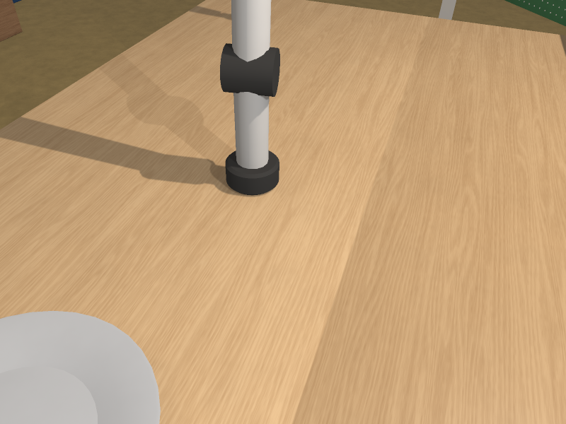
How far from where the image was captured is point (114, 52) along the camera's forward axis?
2513 mm

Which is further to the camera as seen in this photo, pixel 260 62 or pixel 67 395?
pixel 260 62

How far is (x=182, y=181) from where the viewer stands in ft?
2.159

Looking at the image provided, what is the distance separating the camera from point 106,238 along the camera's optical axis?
0.568 metres

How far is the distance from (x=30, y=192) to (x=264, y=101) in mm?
335

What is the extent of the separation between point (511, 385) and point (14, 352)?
0.458 meters

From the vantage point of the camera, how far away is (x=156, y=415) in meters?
0.387

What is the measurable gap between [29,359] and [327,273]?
0.306 m

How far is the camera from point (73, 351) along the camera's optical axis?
43.9 centimetres

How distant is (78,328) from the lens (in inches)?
17.79

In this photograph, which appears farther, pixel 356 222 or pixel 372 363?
pixel 356 222

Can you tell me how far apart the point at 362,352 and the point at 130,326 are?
0.230 metres

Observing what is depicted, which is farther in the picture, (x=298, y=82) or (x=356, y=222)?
(x=298, y=82)

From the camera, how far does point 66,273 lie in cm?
52.3

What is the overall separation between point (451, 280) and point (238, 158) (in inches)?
11.91

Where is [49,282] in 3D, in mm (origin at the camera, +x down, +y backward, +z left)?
(76, -514, 253)

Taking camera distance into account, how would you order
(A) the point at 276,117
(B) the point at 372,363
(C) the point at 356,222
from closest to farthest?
1. (B) the point at 372,363
2. (C) the point at 356,222
3. (A) the point at 276,117

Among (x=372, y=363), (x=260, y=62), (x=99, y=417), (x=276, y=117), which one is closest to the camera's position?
(x=99, y=417)

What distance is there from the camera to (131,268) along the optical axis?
53.3cm

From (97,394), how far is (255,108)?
34.7cm

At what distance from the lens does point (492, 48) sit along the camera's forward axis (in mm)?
1069

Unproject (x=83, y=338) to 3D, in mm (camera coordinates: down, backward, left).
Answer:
(119, -446, 187)

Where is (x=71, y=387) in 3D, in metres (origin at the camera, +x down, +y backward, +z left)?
(0.154, -0.417, 0.186)
